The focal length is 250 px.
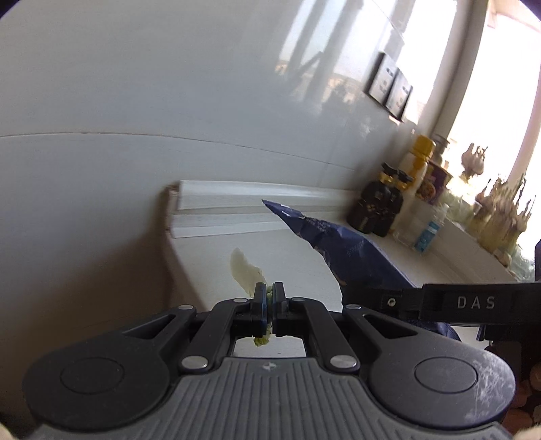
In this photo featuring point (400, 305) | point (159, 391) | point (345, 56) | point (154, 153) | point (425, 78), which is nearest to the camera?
point (159, 391)

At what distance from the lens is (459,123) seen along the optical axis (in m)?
0.535

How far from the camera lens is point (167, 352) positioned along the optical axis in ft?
0.210

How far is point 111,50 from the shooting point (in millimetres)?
136

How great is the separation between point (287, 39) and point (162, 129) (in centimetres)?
16.9

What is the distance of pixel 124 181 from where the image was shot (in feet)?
0.718

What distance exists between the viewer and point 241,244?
1.041 ft

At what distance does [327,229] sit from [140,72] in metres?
0.216

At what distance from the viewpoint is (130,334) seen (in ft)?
0.223

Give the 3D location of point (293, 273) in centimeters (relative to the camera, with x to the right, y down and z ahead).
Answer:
(3.0, 5.4, 30.3)

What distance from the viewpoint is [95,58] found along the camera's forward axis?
0.431 ft

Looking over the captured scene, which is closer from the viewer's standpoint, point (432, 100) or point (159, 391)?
point (159, 391)

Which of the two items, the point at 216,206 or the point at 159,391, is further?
the point at 216,206

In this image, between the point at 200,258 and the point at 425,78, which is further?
the point at 425,78

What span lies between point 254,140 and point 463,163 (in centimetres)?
55.7

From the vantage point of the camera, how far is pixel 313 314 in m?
0.087

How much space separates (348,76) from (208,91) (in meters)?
0.215

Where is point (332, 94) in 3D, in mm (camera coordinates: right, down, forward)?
(89, -191, 313)

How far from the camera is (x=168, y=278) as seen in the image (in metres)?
0.330

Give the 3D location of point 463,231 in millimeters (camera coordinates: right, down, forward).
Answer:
(476, 3, 483)

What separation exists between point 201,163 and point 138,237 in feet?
0.370

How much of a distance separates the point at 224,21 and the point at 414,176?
483 millimetres

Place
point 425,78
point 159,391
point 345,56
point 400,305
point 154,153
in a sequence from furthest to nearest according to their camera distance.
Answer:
point 425,78
point 345,56
point 154,153
point 400,305
point 159,391
